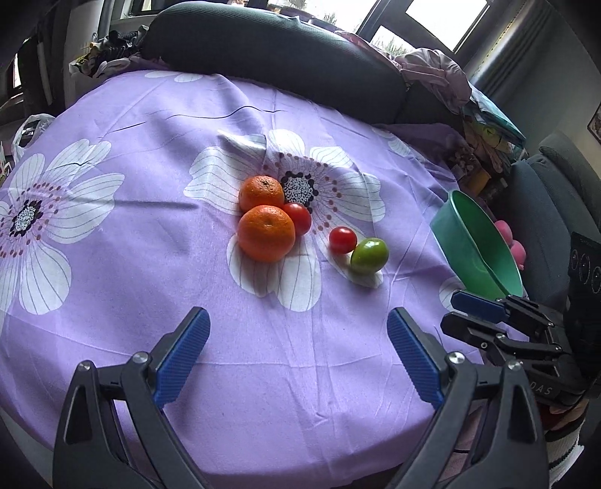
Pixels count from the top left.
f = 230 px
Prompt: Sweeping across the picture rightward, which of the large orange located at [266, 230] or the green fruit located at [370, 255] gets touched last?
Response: the green fruit

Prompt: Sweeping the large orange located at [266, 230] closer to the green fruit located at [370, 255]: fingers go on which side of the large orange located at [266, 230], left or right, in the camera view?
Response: left

